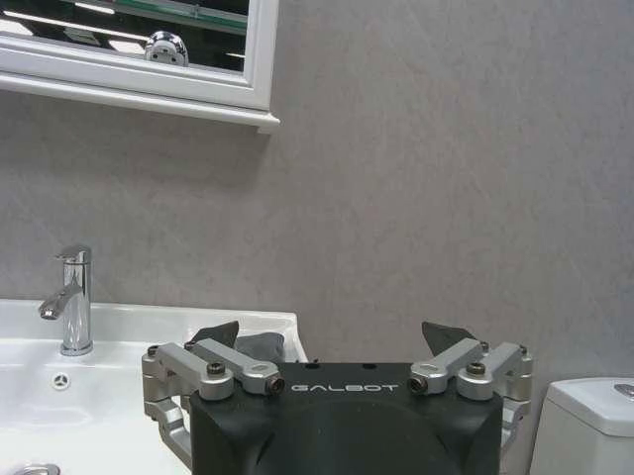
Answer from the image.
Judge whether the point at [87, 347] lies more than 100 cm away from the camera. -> no
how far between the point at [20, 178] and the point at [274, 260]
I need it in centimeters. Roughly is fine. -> 49 cm
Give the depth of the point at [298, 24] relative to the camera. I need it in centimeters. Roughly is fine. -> 75 cm
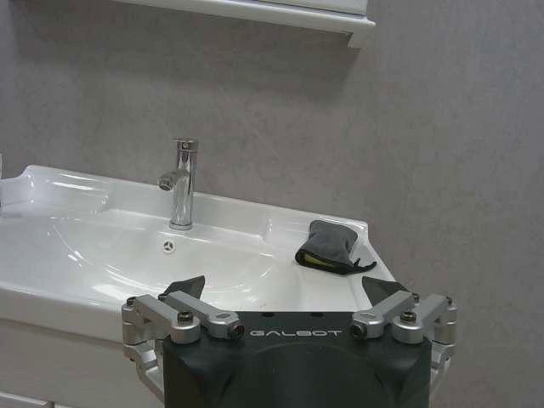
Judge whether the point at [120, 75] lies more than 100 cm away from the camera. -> no
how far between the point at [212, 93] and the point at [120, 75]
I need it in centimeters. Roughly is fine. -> 22 cm
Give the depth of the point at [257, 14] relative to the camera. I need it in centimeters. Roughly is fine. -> 60 cm
